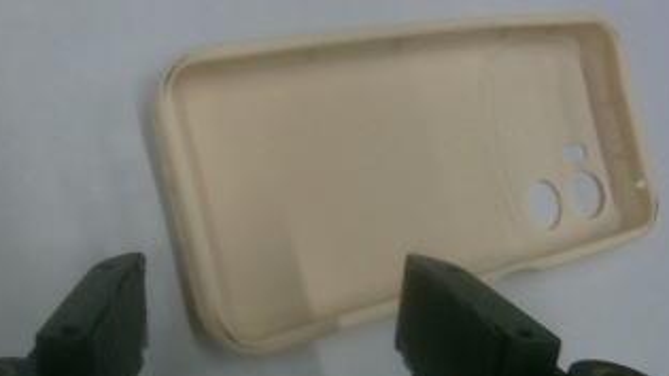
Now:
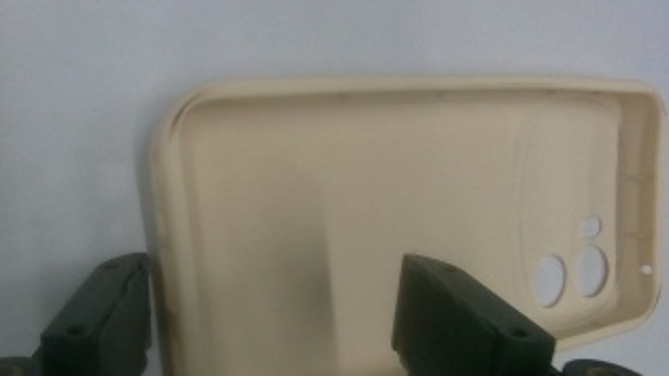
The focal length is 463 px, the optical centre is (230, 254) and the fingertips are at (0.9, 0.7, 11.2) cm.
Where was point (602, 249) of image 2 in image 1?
[592, 173]
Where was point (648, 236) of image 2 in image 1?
[634, 153]
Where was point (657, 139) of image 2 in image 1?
[619, 62]
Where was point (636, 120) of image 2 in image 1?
[594, 50]
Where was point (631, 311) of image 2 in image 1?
[635, 224]
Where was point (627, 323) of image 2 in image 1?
[632, 233]
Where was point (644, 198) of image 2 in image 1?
[621, 118]
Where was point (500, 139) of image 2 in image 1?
[463, 80]
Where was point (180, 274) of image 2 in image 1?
[189, 218]
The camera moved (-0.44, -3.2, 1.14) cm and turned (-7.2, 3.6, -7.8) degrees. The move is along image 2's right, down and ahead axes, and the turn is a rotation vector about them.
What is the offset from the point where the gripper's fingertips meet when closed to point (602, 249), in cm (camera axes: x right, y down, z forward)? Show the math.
Match in image 1: (592, 173)
Lens distortion: small
With the camera's turn undone = (592, 173) rotated by (7.2, -3.6, 7.8) degrees = (566, 164)
Parallax in y = 164 − 249 = -85 px
Pixels from centre = 164 − 254 = -90 px
Depth = (focal length × move down − pixels from centre × move ahead) / parallax = (463 × (-3.2) − (-90) × 1.14) / (-85) = (-1481.6 − (-102.6)) / (-85) = -1379 / (-85) = 16.2 cm
Right of the camera = (x − centre x) × depth / focal length = (602 − 230) × 16.2 / 463 = 13.0 cm
Down from the camera = (y − centre y) × depth / focal length = (249 − 254) × 16.2 / 463 = -0.2 cm
Offset = (right, down, depth) − fingertips = (13.0, -0.2, 16.2) − (0.9, 0.7, 11.2) = (12.1, -0.9, 5.0) cm
Between the fingers? no
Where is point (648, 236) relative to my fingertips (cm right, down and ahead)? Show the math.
Match in image 1: (634, 153)
Lens distortion: small
With the camera's turn undone = (634, 153) rotated by (7.2, -3.6, 7.8) degrees = (609, 151)
Parallax in y = 151 − 236 = -85 px
Pixels from centre = 151 − 254 = -103 px
Depth = (focal length × move down − pixels from centre × move ahead) / parallax = (463 × (-3.2) − (-103) × 1.14) / (-85) = (-1481.6 − (-117.42)) / (-85) = -1364.18 / (-85) = 16.0 cm
Right of the camera ≈ 14.6 cm
Down from the camera ≈ -0.6 cm
Offset = (right, down, depth) − fingertips = (14.6, -0.6, 16.0) − (0.9, 0.7, 11.2) = (13.7, -1.3, 4.8) cm
Between the fingers? no
